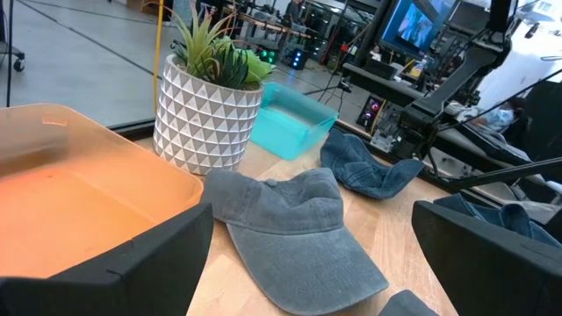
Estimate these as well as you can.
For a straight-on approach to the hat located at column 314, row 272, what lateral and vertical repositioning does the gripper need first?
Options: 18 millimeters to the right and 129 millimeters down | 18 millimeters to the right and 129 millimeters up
18 millimeters to the right and 129 millimeters down
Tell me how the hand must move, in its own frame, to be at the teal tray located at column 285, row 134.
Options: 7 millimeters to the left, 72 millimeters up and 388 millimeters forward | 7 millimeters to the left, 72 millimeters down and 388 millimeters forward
7 millimeters to the left, 72 millimeters down and 388 millimeters forward
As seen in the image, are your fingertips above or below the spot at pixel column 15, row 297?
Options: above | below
above
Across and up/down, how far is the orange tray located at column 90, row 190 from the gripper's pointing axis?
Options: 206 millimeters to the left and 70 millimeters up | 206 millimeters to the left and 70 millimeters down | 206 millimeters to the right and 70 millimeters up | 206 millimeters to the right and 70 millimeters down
206 millimeters to the left and 70 millimeters down
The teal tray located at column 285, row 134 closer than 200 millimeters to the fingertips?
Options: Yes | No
No
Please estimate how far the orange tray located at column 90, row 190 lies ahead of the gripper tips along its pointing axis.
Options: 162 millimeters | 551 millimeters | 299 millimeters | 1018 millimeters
162 millimeters
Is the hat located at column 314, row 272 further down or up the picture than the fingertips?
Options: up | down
down
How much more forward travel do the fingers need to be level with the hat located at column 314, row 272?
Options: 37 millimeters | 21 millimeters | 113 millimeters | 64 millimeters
113 millimeters
